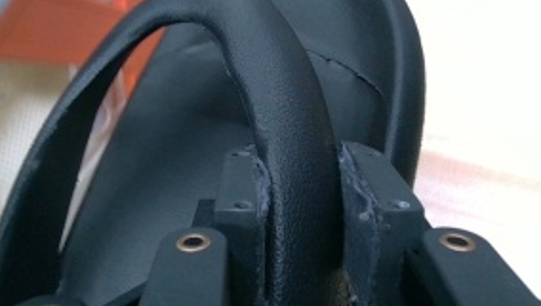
Can you see whether the spot at (534, 223) or the spot at (189, 278) is farther from the camera?
The spot at (534, 223)
which is deeper the spot at (488, 145) or the spot at (273, 59)
The spot at (488, 145)
Tell me: the spot at (524, 192) or the spot at (174, 295), which is nearer the camera?
The spot at (174, 295)
Could you work out the distance between the spot at (534, 223) and the spot at (524, 192)?
0.7 inches
What's the distance from my viewpoint to the spot at (340, 230)?
3.5 inches
